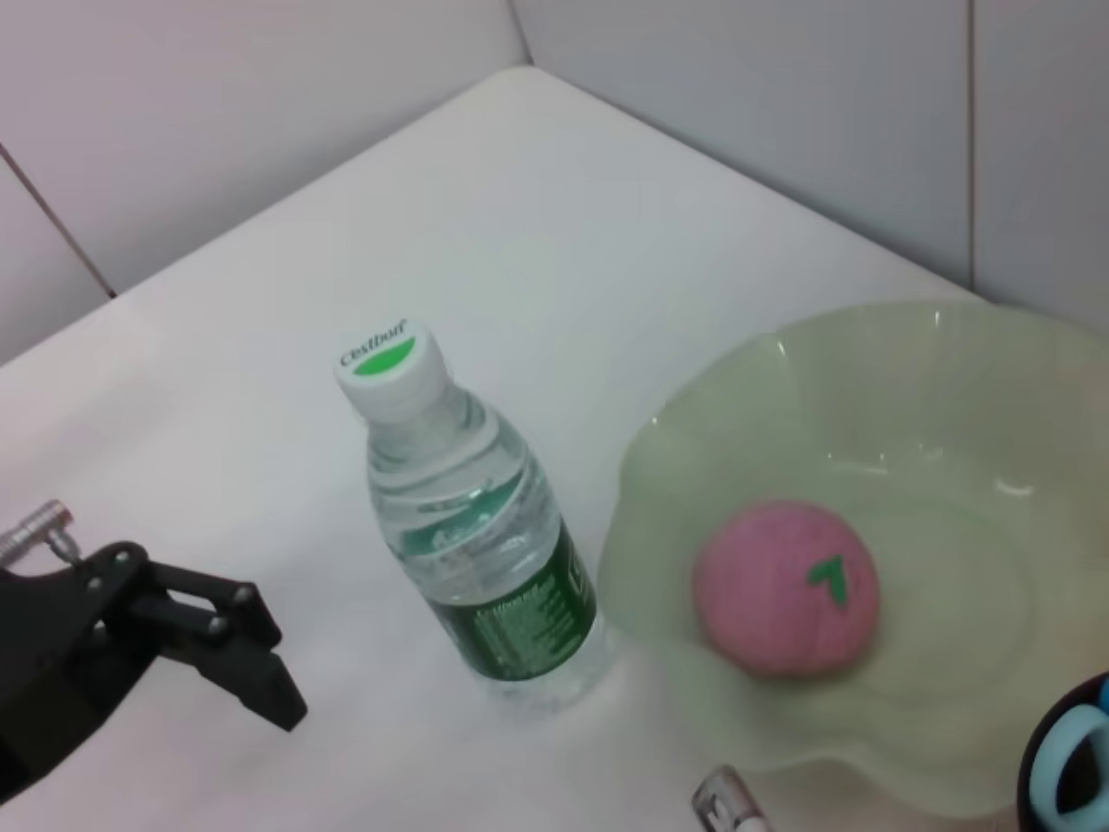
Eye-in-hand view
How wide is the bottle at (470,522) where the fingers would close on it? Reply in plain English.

Somewhere near 58 mm.

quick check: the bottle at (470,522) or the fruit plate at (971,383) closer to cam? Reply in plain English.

The bottle is in front.

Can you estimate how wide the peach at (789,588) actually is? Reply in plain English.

My estimate is 66 mm.

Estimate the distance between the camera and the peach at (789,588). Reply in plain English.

I'd say 366 mm.

